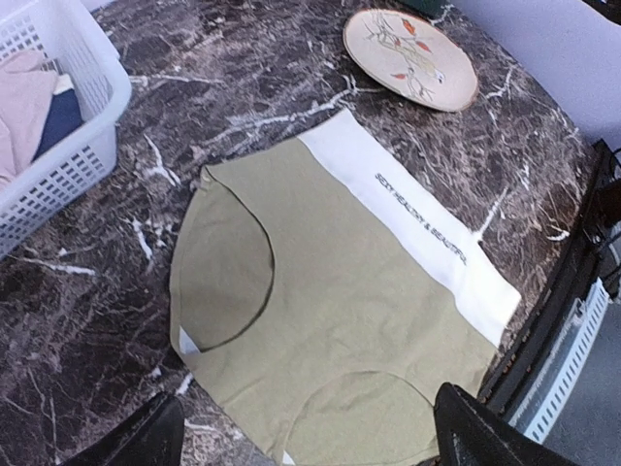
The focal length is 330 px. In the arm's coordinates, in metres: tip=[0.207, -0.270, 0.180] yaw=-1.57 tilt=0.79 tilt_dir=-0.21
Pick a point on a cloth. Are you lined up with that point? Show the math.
Cloth: at (333, 295)
Going straight down, the gripper lands at: (265, 374)
Gap right in the image ≈ 0.057 m
Gap up in the image ≈ 0.066 m
Image right, in the arm's axes = (cos(yaw), sin(yaw)) = (cos(-1.57), sin(-1.57)) = (0.001, -1.000)
Image up, in the arm's axes = (-sin(yaw), cos(yaw)) = (1.000, 0.001)
Move = gap right × image right + gap up × image up = 0.057 × (0.001, -1.000) + 0.066 × (1.000, 0.001) = (0.066, -0.057) m
Goal = tip + move = (0.207, -0.270) + (0.066, -0.057) = (0.273, -0.327) m
Length of the move = √(0.066² + (-0.057)²) = 0.087 m
Lined up (within 0.02 m)? 0.087 ≥ 0.02, so no
